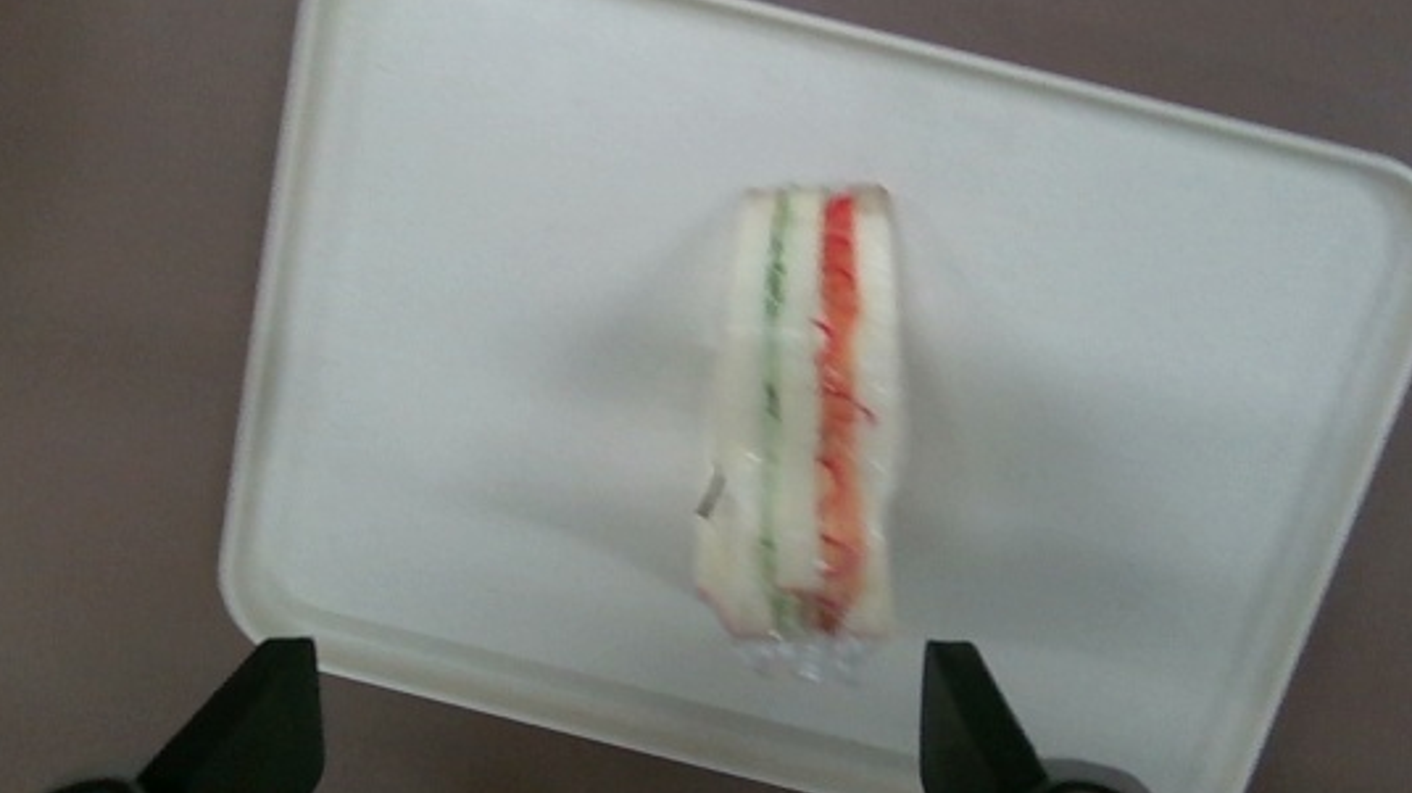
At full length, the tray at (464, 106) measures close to thirty-nine centimetres.
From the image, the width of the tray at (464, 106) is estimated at twenty-seven centimetres.
